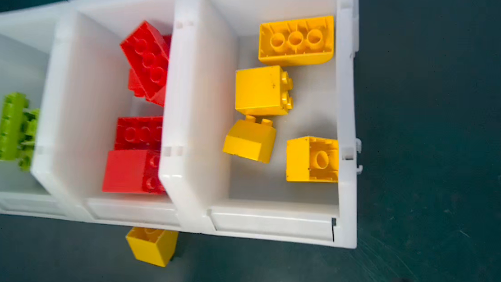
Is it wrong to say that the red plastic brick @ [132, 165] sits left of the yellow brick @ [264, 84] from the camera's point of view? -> No
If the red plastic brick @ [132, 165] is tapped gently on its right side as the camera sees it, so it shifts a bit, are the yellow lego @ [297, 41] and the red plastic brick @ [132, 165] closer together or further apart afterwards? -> Further apart
